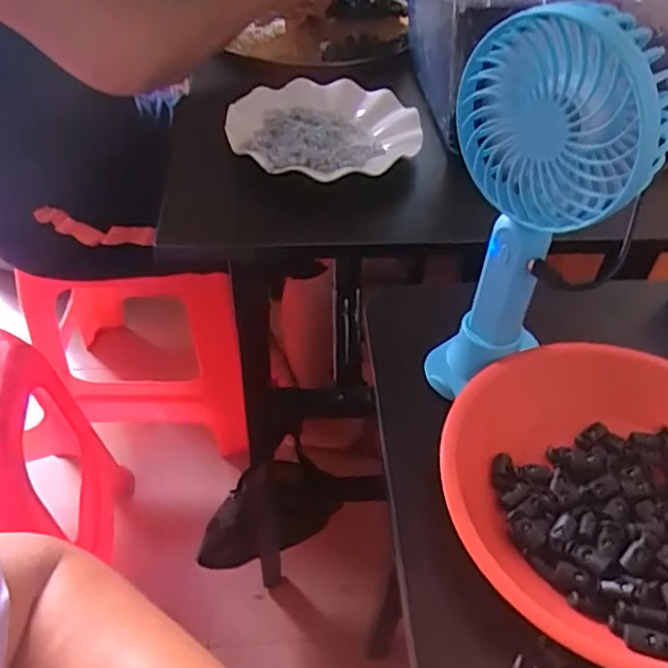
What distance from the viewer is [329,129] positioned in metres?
0.623

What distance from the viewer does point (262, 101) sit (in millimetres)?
635

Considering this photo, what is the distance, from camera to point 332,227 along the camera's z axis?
19.93 inches

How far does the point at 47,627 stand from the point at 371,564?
0.867m

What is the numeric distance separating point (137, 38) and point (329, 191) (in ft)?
1.013

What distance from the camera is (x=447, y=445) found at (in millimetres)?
342

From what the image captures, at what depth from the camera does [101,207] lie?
80.6cm

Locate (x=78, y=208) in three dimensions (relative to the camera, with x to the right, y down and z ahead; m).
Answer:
(-0.327, -0.161, 0.805)

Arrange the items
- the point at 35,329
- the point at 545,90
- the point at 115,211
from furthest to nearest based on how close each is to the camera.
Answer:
the point at 35,329, the point at 115,211, the point at 545,90

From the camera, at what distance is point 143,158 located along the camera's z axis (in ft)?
2.480

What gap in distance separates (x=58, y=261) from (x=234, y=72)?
14.13 inches

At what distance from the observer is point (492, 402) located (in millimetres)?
376

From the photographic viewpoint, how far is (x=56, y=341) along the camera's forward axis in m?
1.091

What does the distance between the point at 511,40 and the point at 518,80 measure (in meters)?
0.019

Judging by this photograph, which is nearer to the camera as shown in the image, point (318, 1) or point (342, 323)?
point (342, 323)

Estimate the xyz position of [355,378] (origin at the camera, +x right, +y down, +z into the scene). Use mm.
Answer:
(24, 50, 693)

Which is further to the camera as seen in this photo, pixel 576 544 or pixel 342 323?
pixel 342 323

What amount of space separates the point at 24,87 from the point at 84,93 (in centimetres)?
6.7

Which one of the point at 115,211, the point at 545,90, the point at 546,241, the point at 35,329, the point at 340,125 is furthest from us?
the point at 35,329

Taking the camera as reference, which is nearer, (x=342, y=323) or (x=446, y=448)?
(x=446, y=448)

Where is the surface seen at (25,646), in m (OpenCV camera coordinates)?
(-0.130, 0.132, 0.264)

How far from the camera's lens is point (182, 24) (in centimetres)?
63.9

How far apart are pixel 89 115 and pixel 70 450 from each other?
2.352ft
